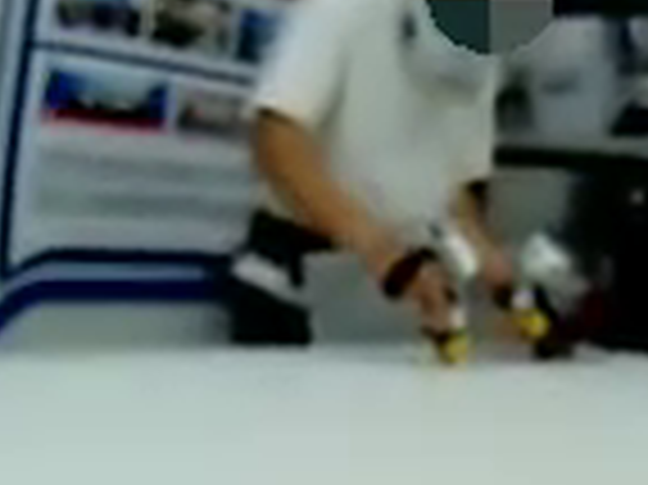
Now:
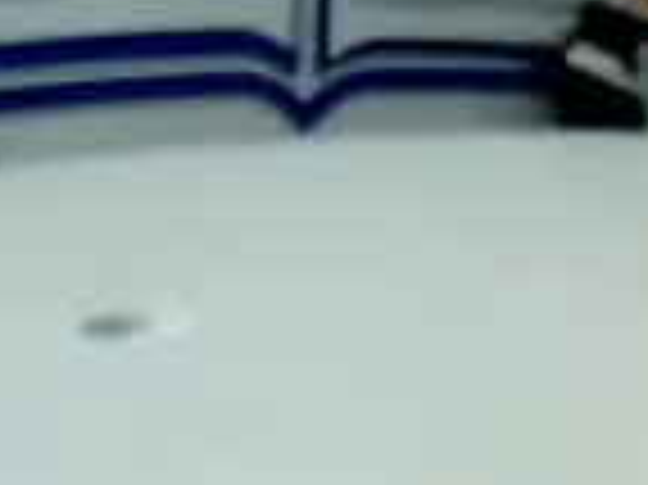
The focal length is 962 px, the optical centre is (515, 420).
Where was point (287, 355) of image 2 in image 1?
out of view
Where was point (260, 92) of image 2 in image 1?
out of view
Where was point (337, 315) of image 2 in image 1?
out of view
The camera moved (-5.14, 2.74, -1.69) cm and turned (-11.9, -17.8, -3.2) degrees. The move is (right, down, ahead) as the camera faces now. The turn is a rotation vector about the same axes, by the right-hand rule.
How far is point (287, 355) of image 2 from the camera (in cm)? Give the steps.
Same point in image 1: out of view, so can't triangulate
Depth by eye ≈ 47.3 cm
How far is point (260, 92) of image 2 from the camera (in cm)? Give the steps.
Same point in image 1: out of view, so can't triangulate
Depth by eye ≈ 222.8 cm
